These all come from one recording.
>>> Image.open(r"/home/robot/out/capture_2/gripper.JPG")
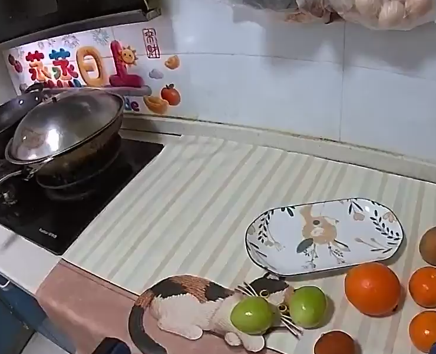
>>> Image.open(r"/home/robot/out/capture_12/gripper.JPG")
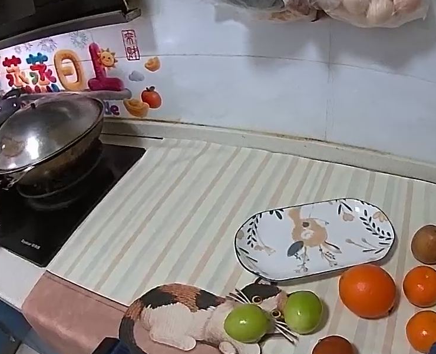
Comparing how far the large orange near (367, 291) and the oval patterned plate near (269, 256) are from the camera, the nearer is the large orange.
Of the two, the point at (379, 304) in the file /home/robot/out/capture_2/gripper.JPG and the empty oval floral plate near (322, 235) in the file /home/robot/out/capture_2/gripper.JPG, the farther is the empty oval floral plate near (322, 235) in the file /home/robot/out/capture_2/gripper.JPG.
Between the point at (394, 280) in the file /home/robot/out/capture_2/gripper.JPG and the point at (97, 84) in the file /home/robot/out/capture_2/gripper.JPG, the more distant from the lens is the point at (97, 84) in the file /home/robot/out/capture_2/gripper.JPG.
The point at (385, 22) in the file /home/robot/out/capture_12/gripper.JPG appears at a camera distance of 50.3 cm.
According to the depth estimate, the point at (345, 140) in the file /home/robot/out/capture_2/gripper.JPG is 77.9 cm from the camera.
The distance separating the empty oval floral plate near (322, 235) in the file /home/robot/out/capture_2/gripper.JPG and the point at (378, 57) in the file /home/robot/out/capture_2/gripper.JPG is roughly 36.5 cm.
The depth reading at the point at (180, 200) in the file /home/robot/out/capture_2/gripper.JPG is 77.7 cm.
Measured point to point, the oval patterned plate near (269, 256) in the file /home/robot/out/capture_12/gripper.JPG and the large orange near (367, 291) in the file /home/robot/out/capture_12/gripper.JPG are 18.8 cm apart.
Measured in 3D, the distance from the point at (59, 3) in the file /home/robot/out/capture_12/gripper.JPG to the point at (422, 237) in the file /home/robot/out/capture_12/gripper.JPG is 90.2 cm.
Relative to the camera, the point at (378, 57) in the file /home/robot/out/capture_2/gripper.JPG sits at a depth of 62.9 cm.
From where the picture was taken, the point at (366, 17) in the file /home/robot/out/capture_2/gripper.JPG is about 52.1 cm away.
